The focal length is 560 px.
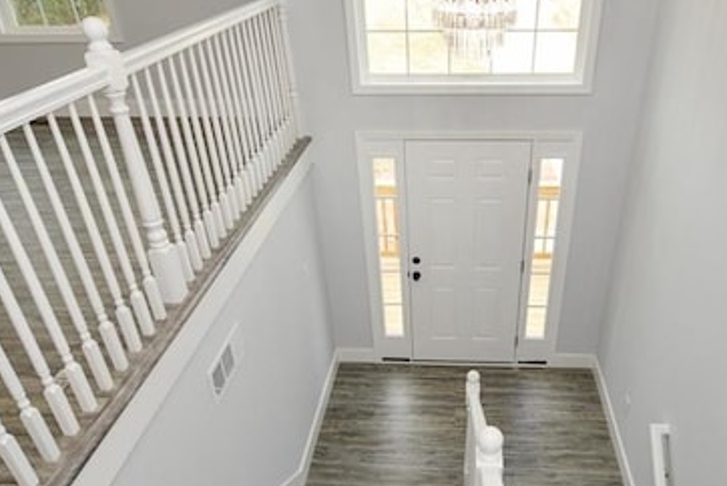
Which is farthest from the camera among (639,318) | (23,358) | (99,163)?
(99,163)

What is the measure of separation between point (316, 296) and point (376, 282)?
0.56m

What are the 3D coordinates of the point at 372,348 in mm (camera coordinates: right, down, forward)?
(105, 969, 5016)

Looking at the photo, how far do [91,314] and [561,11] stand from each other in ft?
10.7

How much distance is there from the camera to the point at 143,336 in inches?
83.0

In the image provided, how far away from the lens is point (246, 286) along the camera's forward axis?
295 centimetres

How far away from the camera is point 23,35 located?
4.59 m

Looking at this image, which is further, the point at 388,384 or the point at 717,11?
the point at 388,384

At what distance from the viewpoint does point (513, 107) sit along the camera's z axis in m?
3.90

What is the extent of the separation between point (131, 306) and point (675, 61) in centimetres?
301

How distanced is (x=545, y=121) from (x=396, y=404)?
2533mm

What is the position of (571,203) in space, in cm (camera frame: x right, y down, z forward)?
(159, -29, 410)

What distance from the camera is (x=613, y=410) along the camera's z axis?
3.95 m

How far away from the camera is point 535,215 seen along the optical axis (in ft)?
13.9

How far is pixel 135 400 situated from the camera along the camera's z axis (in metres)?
1.92

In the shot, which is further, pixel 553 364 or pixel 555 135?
pixel 553 364

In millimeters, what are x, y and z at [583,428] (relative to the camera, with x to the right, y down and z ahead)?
(1715, 1444, 4067)

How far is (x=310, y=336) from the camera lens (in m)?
4.26

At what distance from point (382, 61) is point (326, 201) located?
1109 mm

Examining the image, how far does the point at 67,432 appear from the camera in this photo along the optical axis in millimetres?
1694

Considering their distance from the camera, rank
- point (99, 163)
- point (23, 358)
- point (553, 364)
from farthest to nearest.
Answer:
1. point (553, 364)
2. point (99, 163)
3. point (23, 358)

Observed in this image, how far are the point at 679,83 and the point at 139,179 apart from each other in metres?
2.72

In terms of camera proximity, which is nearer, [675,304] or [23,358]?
[23,358]
